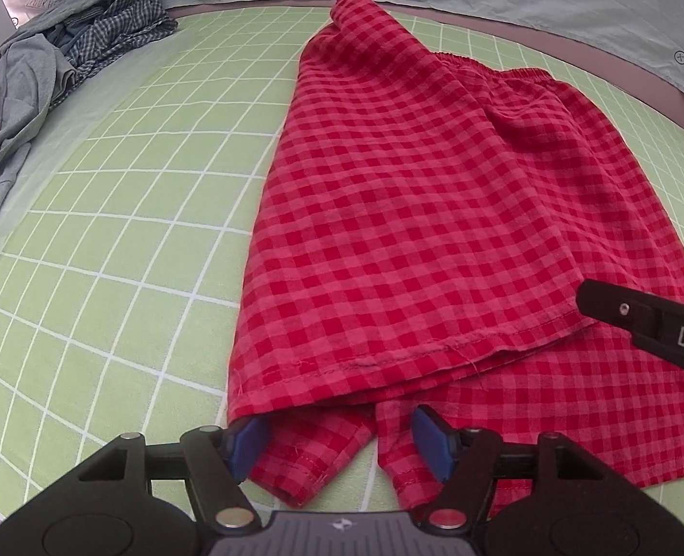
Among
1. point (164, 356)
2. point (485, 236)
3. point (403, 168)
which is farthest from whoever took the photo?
point (403, 168)

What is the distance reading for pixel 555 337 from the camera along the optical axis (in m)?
0.151

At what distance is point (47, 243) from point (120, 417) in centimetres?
16.7

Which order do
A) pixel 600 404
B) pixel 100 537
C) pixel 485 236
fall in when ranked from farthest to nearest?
pixel 485 236 > pixel 600 404 > pixel 100 537

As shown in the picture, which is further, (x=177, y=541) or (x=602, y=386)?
(x=602, y=386)

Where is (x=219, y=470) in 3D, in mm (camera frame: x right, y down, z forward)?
(-28, 43, 70)

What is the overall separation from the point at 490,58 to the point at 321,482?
467 mm

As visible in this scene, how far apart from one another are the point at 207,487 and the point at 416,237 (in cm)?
15.2

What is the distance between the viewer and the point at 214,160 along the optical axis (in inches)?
9.64

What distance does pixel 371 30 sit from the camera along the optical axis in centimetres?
25.7

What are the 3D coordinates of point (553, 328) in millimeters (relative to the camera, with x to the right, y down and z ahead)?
(104, 22, 153)

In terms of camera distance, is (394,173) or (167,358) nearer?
(167,358)

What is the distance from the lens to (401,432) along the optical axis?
13.7cm

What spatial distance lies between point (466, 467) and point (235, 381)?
0.101 metres

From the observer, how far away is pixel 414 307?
0.164 meters

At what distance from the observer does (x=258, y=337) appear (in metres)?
0.148

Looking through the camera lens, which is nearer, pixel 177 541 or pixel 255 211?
pixel 177 541

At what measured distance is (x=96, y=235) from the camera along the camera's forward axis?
0.214 m

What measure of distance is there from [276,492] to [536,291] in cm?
15.7

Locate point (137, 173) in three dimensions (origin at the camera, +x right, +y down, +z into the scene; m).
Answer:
(-0.159, -0.087, 0.243)

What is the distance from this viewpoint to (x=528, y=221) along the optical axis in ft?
0.621

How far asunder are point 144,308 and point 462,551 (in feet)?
0.642

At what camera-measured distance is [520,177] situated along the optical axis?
19.9 cm
